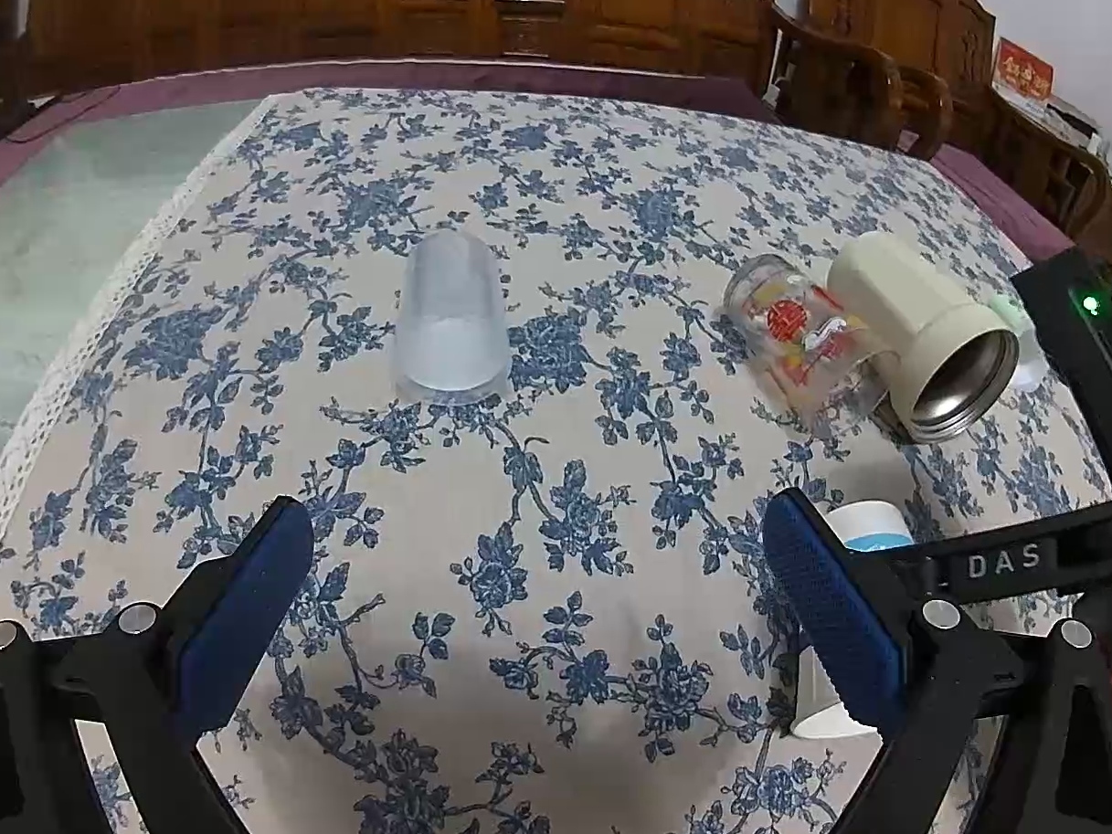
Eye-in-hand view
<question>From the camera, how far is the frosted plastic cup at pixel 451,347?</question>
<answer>The depth is 27.1 cm.</answer>
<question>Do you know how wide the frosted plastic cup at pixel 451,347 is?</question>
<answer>Approximately 5.2 cm.</answer>
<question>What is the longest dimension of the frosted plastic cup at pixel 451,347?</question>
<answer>That's around 9.5 cm.</answer>
